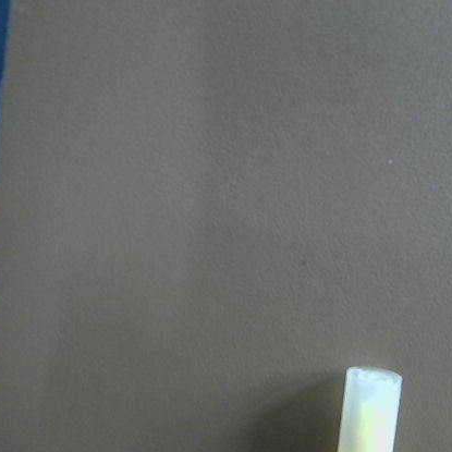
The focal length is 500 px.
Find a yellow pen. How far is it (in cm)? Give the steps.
Position in the image: (373, 389)
Edges: (339, 443), (392, 449)
Apparent size = sqrt((392 - 339)^2 + (449 - 443)^2) = 53 px
Real size: about 1.5 cm
Distance from the camera = focal length * real size / apparent size = 500 * 1.5 / 53 = 14.2 cm
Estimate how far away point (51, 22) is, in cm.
14.0
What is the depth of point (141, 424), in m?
0.151
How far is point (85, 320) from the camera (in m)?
0.148
